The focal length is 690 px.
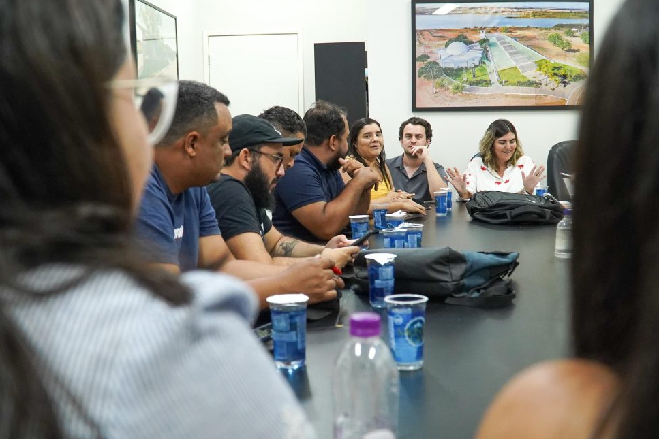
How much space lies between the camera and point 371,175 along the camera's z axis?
11.9 ft

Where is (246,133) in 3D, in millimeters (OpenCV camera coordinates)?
(-344, -356, 2862)

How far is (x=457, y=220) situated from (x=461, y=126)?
220 cm

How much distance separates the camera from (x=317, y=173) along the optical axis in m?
3.55

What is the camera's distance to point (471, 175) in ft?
17.7

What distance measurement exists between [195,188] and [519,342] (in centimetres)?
132

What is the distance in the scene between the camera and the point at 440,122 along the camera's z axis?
5.83 m

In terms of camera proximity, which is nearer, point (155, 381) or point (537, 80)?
point (155, 381)

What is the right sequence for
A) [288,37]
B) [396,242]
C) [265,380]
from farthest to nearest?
[288,37]
[396,242]
[265,380]

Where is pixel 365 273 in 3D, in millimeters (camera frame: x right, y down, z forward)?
(107, 162, 2055)

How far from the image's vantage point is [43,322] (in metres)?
0.51

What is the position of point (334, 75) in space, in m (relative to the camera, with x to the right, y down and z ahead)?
(0.04, -1.34, 6.42)

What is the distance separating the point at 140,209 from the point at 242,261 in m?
0.45

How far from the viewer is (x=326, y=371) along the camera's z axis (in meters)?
1.39

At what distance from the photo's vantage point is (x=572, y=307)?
1.99 feet

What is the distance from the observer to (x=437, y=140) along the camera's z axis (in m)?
5.85

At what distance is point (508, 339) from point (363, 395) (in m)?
0.56

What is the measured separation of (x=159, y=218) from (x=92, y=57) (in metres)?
1.57

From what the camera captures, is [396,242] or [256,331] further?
[396,242]

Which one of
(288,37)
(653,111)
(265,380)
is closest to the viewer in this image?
(653,111)

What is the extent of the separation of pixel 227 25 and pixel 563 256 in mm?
5383

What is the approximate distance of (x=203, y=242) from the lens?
2477mm

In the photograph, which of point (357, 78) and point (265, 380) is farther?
point (357, 78)
